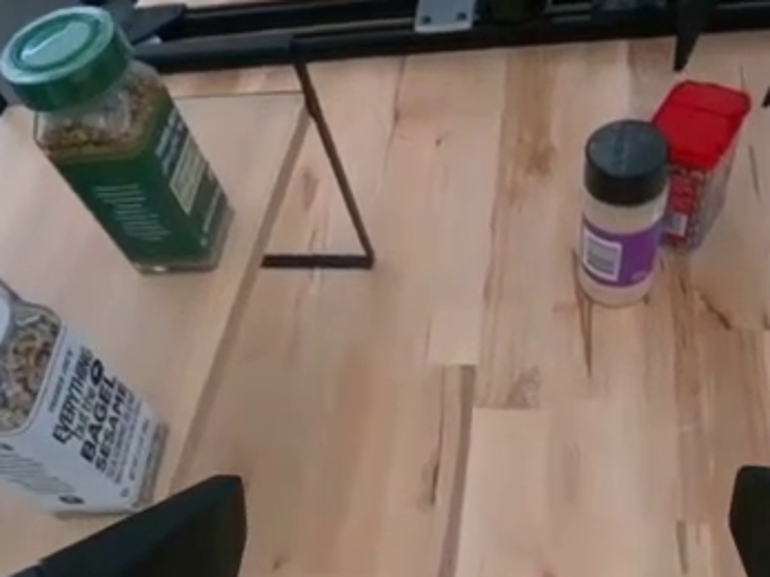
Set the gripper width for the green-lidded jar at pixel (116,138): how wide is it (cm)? Somewhere near 5.3 centimeters.
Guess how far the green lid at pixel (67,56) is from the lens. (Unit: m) The camera is 0.252 meters from the green lid at pixel (67,56).
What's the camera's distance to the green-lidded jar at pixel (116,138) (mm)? The depth is 270 millimeters.
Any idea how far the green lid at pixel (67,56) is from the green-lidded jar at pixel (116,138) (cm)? Around 3.1 centimeters.
